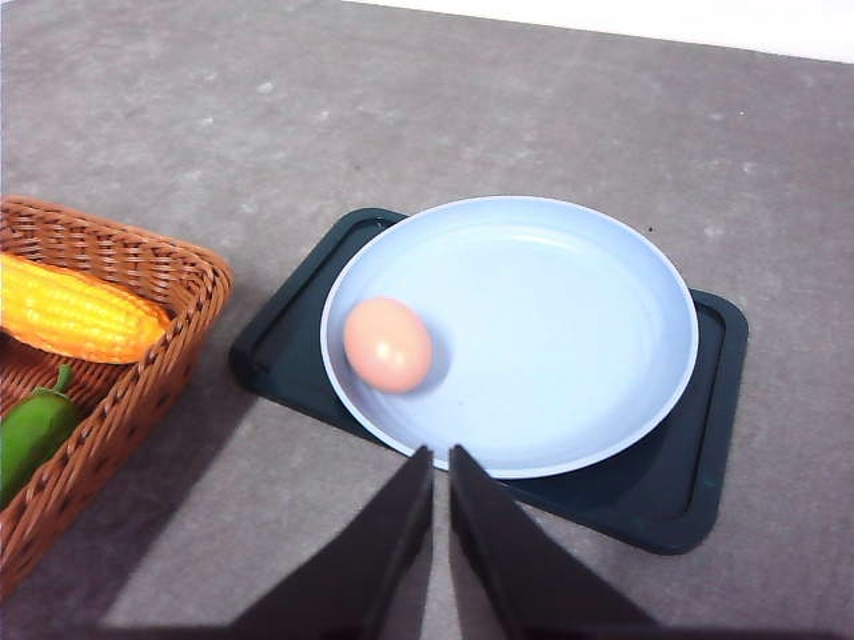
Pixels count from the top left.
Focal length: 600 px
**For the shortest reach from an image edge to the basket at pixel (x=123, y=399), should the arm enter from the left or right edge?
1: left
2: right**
1

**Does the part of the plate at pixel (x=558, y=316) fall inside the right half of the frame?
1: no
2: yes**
2

